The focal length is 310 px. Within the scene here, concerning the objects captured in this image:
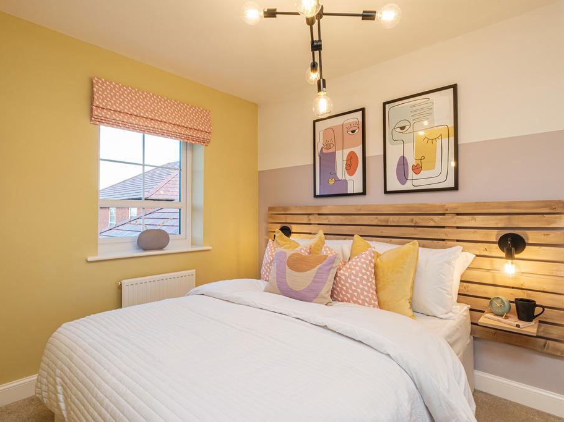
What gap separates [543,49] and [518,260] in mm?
1342

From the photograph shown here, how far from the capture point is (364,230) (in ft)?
8.87

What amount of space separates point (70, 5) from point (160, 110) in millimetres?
922

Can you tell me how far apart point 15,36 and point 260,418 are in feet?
8.83

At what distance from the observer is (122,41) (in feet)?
7.52

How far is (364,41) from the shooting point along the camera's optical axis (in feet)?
7.61

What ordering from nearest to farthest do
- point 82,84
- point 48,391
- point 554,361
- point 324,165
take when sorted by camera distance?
1. point 48,391
2. point 554,361
3. point 82,84
4. point 324,165

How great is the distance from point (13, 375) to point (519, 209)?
11.3 feet

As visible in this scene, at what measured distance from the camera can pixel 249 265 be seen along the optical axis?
354 centimetres

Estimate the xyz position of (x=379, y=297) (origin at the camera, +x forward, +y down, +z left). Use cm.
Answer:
(191, 53, -60)

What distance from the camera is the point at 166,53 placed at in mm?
2473

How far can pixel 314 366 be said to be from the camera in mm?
1159

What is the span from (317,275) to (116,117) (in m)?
1.98

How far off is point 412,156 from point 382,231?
2.14 feet

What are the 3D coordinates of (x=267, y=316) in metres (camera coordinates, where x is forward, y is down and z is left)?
(1.64, 0.56, 0.08)

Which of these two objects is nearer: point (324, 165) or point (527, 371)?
point (527, 371)

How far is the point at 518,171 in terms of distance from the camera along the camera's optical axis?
80.9 inches

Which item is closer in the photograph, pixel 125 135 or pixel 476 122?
pixel 476 122

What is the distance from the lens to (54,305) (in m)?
2.15

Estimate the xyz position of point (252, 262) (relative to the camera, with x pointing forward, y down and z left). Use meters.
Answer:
(3.59, 0.61, 0.34)

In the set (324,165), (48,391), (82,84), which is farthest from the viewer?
(324,165)

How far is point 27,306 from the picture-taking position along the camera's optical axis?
204cm

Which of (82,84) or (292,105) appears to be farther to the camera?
(292,105)
